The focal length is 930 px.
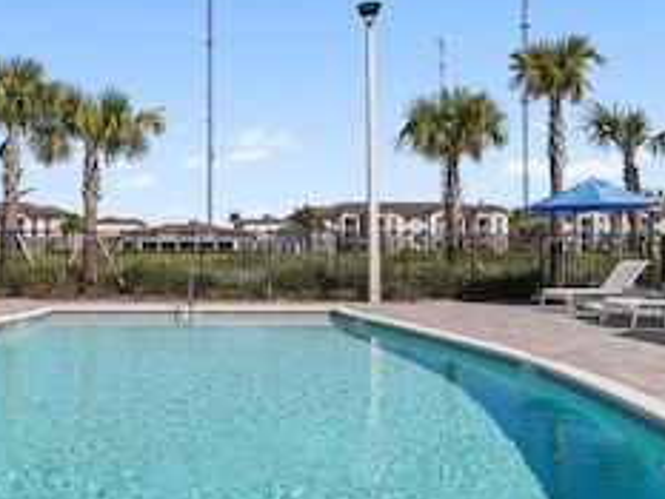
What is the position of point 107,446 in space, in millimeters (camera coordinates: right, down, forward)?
(-1715, 1497, 6864)

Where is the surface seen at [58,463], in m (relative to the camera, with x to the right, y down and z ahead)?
(-1.92, 1.50, 6.27)

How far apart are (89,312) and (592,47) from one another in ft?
43.9

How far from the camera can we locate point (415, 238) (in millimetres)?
30779

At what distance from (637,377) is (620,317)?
7.57 meters

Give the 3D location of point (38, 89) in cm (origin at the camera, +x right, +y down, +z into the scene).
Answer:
(-702, -382, 2137)

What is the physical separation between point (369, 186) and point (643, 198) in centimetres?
524

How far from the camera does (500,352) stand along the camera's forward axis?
11499 mm

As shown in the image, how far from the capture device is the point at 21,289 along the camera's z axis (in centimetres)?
2111

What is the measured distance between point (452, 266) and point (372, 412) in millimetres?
14147

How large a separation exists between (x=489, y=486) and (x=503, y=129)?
804 inches

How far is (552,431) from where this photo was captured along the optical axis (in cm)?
781

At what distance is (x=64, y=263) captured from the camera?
71.8 ft

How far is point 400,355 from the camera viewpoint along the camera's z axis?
42.7 feet

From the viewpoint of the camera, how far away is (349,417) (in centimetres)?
824

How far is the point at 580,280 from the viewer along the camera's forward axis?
22756 mm

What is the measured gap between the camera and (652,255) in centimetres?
2228

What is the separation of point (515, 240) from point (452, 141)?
3196 millimetres
